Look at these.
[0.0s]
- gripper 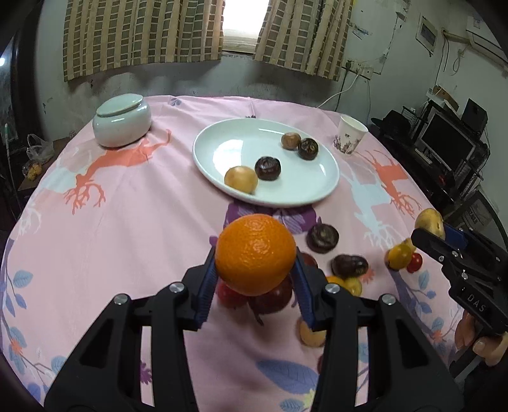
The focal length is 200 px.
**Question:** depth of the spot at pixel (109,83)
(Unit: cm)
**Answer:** Approximately 70.1 centimeters

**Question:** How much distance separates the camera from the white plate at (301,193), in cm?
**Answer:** Approximately 30.1 centimeters

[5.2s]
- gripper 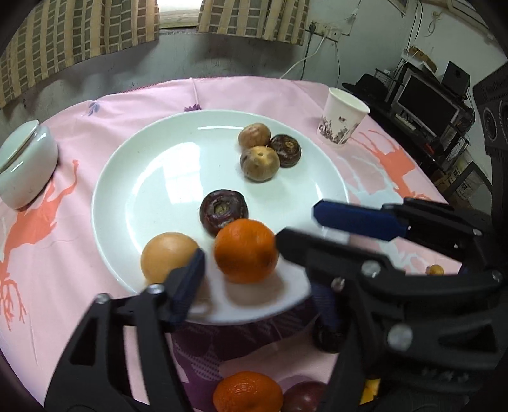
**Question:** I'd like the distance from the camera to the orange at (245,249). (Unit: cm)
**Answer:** Approximately 11.6 centimeters

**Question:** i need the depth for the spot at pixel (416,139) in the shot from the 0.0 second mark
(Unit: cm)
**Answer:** Approximately 106.5 centimeters

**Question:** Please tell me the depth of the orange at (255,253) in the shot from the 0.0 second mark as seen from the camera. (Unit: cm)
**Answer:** Approximately 9.1 centimeters

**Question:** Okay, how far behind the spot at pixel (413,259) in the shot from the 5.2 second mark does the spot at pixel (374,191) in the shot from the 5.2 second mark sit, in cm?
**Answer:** Approximately 6.1 centimeters

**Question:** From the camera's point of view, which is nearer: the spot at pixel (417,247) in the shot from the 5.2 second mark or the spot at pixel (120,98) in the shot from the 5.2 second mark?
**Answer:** The spot at pixel (417,247) in the shot from the 5.2 second mark

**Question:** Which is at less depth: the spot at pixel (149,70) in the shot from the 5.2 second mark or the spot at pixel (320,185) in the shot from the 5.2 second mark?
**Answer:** The spot at pixel (320,185) in the shot from the 5.2 second mark

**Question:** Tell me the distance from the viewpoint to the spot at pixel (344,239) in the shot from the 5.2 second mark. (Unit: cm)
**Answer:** Approximately 15.0 centimeters

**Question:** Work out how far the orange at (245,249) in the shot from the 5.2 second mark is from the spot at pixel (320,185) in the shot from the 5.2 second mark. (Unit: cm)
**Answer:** Approximately 13.6 centimeters

